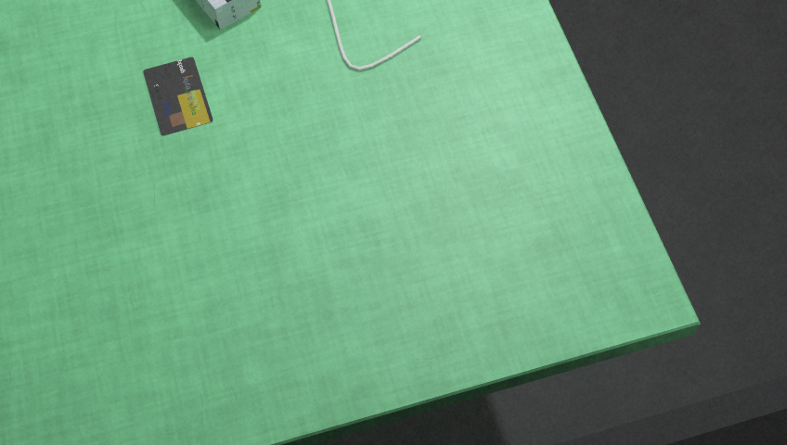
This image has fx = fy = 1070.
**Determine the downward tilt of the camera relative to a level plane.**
62 deg

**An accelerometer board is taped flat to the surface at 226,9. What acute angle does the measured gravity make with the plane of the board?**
1 deg

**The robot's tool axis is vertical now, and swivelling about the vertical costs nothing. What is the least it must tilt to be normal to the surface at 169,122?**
0 deg

